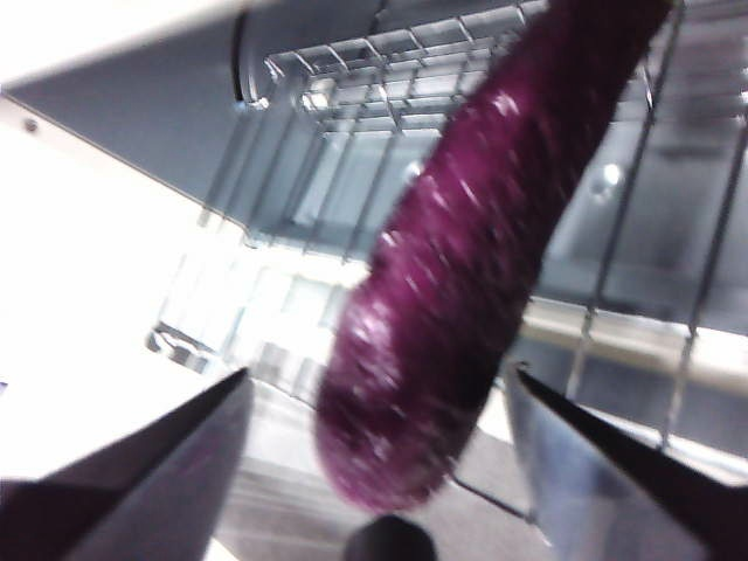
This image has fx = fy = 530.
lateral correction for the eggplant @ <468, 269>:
right
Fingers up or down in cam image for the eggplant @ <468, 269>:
up
